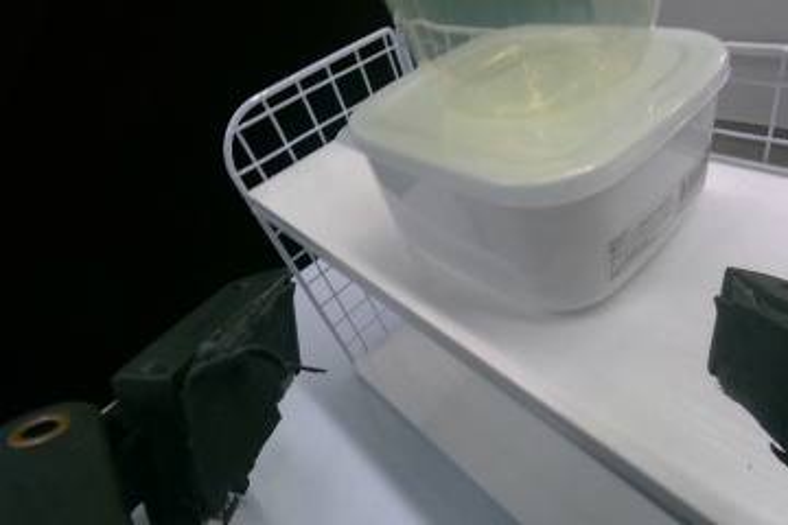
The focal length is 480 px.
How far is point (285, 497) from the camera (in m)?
0.369
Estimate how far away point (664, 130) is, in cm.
14.1
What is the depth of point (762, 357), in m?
0.080
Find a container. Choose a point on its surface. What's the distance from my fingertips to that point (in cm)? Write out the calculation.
Where the fingertips would meet: at (500, 298), depth ≈ 11.2 cm
Container: at (548, 165), depth ≈ 13.5 cm
Ahead = object depth − fingertip depth = 13.5 − 11.2 = 2.3 cm
Right of the fingertips ≈ 1.6 cm
Down from the fingertips ≈ -3.6 cm
Total distance = √(ahead² + right² + down²) = √(2.3² + 1.6² + (-3.6)²) = 4.6 cm
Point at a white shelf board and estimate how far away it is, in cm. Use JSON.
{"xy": [659, 320], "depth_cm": 16.3}
